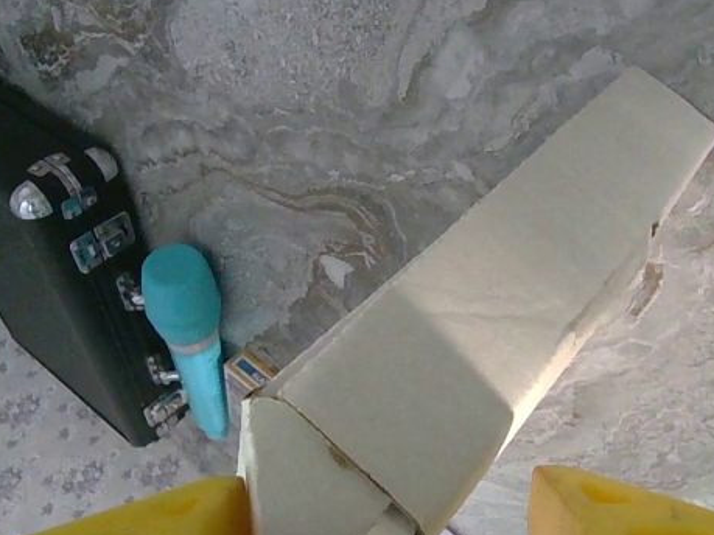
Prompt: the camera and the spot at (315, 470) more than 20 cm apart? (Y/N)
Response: N

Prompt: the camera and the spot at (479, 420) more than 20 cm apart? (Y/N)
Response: N

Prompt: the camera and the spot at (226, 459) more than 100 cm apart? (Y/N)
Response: N

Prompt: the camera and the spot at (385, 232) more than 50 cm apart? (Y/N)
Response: N

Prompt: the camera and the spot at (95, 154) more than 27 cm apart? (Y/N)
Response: Y

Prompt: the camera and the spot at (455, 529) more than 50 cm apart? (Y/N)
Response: N

